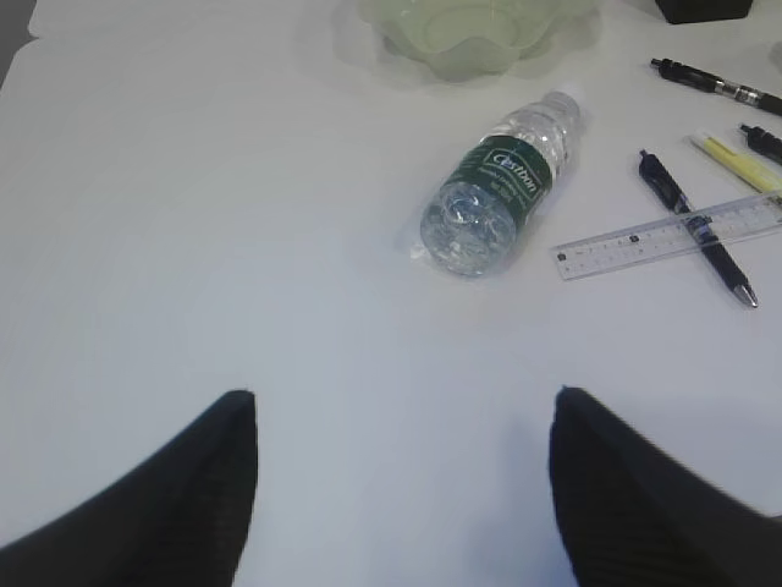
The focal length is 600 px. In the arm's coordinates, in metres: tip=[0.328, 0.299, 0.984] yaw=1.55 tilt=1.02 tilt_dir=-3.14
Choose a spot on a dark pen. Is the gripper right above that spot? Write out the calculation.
Dark pen: at (695, 228)
Going straight down, the gripper lands: below the picture
Offset right in the picture: about 0.195 m
Offset up in the picture: about 0.229 m
Picture right, in the arm's axes = (cos(yaw), sin(yaw)) = (cos(1.55), sin(1.55)) = (0.021, 1.000)
Picture up, in the arm's axes = (-sin(yaw), cos(yaw)) = (-1.000, 0.021)
Move = offset right * picture right + offset up * picture up = 0.195 * (0.021, 1.000) + 0.229 * (-1.000, 0.021) = (-0.225, 0.200) m
Goal = tip + move = (0.328, 0.299) + (-0.225, 0.200) = (0.103, 0.499) m
Distance to move = sqrt((-0.225)^2 + 0.200^2) = 0.301 m
Lined up (within 0.02 m)? 0.301 >= 0.02, so no
